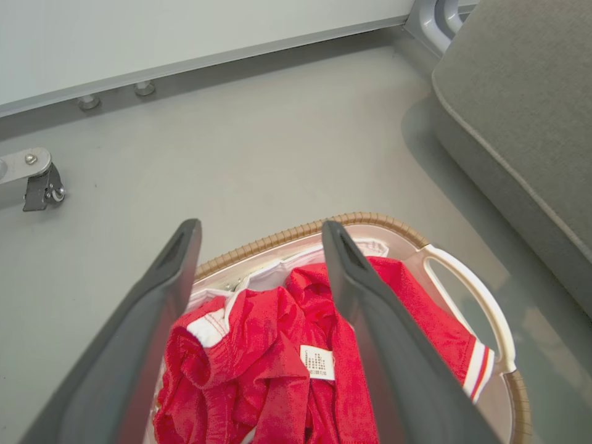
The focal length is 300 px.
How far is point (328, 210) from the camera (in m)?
0.465
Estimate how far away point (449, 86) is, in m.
0.415
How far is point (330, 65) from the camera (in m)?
0.633
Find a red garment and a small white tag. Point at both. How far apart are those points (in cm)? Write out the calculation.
Red garment: at (240, 386), depth ≈ 24.5 cm
Small white tag: at (317, 356), depth ≈ 25.9 cm
Offset across the image ≈ 6.8 cm
Depth offset = 25.9 - 24.5 = 1.4 cm
Total distance = √(offset across the image² + depth offset²) = √(6.8² + 1.4²) = 6.9 cm
